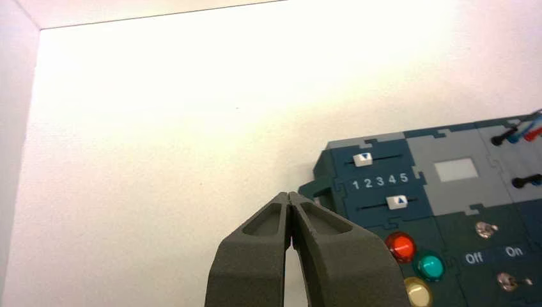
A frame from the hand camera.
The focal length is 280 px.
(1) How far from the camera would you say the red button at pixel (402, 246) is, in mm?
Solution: 290 mm.
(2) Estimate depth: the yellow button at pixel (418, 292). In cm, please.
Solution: 27.6 cm.
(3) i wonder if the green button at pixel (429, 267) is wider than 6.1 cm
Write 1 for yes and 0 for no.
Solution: 0
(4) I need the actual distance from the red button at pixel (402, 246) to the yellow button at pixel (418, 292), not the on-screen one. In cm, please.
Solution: 4.5 cm.
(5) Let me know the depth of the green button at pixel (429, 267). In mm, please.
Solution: 282 mm.
